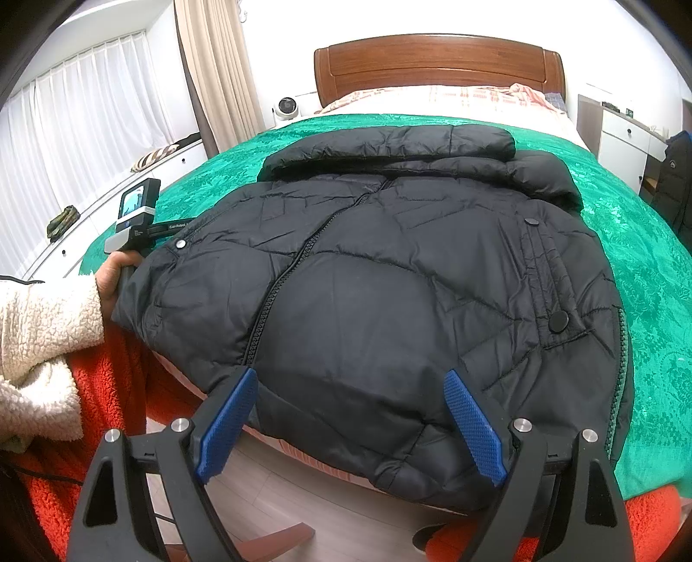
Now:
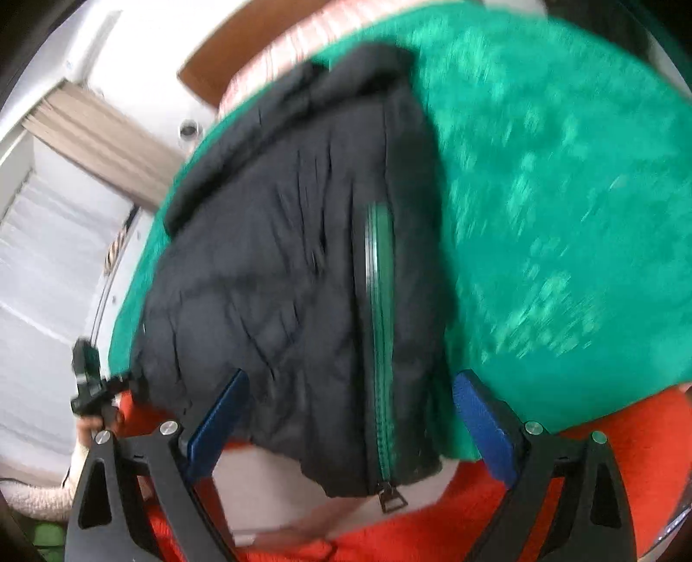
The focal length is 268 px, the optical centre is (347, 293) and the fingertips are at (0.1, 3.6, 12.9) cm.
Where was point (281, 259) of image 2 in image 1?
[505, 294]
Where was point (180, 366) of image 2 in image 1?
[256, 327]
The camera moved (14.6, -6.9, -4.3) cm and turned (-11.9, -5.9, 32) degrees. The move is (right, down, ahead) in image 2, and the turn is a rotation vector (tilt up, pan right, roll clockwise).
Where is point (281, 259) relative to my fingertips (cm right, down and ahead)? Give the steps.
Match in image 1: (505, 294)
Lens distortion: too large to triangulate
Depth ≈ 18.4 cm
Right of the camera ≈ -4.7 cm
Down from the camera ≈ -2.4 cm
Offset = (right, down, depth) - fingertips = (-4.7, -2.4, 18.4) - (0.1, 3.6, 12.9) = (-4.8, -6.0, 5.5) cm
If I closed now, would that point be between the fingertips? no
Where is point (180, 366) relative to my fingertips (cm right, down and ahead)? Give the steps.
Match in image 1: (256, 327)
Lens distortion: too large to triangulate
Depth ≈ 22.4 cm
Right of the camera ≈ -16.9 cm
Down from the camera ≈ 7.4 cm
Offset = (right, down, depth) - fingertips = (-16.9, 7.4, 22.4) - (0.1, 3.6, 12.9) = (-17.0, 3.8, 9.5) cm
If I closed now, would that point be between the fingertips? no
